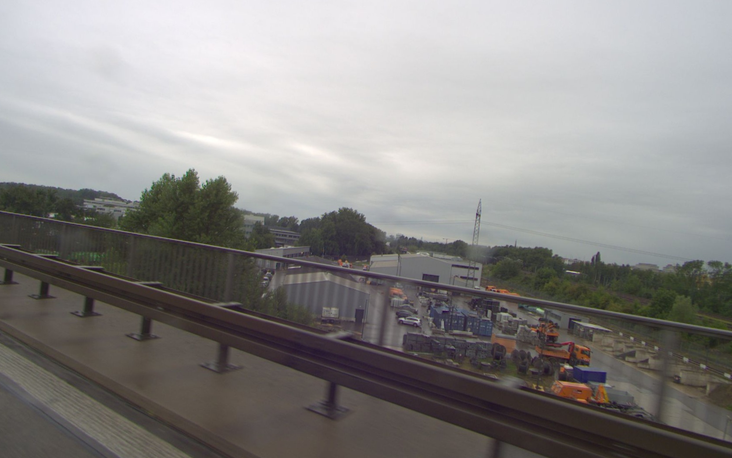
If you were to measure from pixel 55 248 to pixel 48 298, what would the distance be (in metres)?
2.43

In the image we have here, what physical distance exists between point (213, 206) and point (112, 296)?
108ft

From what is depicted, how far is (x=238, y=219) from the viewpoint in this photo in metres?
36.2

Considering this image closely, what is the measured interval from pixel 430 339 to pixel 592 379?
20.5 metres

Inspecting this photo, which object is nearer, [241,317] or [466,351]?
[241,317]

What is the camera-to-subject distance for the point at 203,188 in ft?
114

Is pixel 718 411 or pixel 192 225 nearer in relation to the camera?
pixel 192 225

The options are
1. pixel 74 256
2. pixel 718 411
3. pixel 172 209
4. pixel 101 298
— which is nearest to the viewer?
pixel 101 298

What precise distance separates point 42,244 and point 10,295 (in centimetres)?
248

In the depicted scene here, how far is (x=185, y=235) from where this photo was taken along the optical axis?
114 feet

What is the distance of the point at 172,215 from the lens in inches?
1351

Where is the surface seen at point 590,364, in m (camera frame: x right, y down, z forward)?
(32.43, 18.87, 62.47)

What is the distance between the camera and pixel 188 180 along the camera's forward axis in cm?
3566

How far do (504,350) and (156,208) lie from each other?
5070 centimetres

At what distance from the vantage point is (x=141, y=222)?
37171mm

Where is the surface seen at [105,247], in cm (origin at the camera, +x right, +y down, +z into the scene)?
(-432, 30, 710)

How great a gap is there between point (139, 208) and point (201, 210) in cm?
751

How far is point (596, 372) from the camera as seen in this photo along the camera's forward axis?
5343 cm

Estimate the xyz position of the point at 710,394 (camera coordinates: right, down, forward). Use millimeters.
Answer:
(46109, 21374, 57899)

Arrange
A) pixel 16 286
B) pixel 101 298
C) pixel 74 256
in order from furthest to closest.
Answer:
pixel 74 256, pixel 16 286, pixel 101 298

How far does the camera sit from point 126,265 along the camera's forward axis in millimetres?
6740

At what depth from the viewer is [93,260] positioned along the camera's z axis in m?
7.34
